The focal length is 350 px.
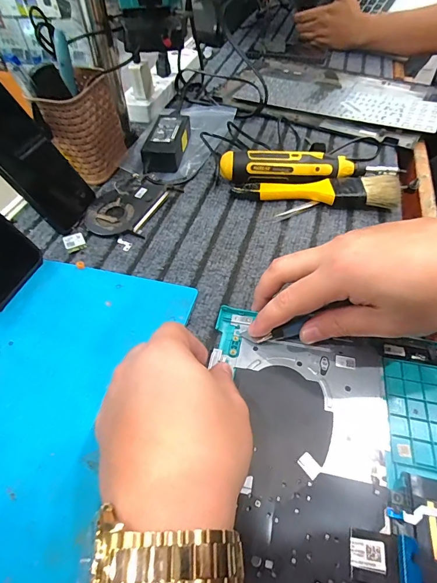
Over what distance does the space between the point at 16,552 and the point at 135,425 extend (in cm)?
12.7

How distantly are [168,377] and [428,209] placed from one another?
15.39 inches

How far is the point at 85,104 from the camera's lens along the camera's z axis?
0.402 metres

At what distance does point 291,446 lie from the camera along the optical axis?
0.244 m

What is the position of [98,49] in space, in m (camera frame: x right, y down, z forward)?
(-0.150, -0.302, 0.440)

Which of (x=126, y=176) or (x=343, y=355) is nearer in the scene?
(x=343, y=355)

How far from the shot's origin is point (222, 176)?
0.450 metres

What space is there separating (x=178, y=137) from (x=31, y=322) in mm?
312

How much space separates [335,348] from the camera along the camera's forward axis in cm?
29.3

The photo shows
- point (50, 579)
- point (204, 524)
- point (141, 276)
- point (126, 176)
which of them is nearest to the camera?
point (204, 524)

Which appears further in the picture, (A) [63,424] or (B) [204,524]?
(A) [63,424]

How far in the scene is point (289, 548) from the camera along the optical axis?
0.687 feet

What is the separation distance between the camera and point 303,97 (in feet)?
1.968

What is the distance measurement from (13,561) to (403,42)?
0.953 metres

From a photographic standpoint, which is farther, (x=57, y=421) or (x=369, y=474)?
(x=57, y=421)

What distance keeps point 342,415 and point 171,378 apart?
0.142m

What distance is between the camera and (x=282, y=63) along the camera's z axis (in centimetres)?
72.5

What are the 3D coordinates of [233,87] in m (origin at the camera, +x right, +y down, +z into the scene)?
(0.027, -0.368, 0.637)

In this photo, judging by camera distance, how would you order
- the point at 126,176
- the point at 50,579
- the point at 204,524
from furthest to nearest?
the point at 126,176 → the point at 50,579 → the point at 204,524

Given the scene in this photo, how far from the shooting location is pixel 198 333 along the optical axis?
31.3cm

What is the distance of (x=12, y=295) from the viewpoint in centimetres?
33.6

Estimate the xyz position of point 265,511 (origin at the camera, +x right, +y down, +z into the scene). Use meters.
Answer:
(0.029, 0.138, 0.220)

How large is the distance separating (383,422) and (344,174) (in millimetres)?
302
